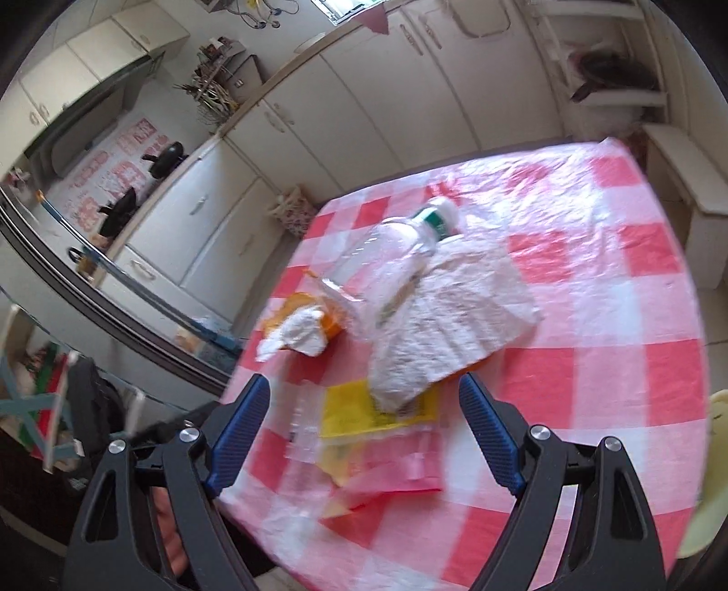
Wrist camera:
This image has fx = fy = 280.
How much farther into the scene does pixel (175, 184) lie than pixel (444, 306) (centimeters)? 81.8
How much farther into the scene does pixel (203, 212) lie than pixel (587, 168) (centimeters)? 94.0
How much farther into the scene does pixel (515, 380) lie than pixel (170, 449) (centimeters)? 10.6
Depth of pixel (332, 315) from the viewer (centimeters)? 23.8
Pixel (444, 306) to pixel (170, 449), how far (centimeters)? 17.8
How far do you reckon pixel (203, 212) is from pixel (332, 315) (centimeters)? 126.4
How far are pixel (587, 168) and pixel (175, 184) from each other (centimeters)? 144.5
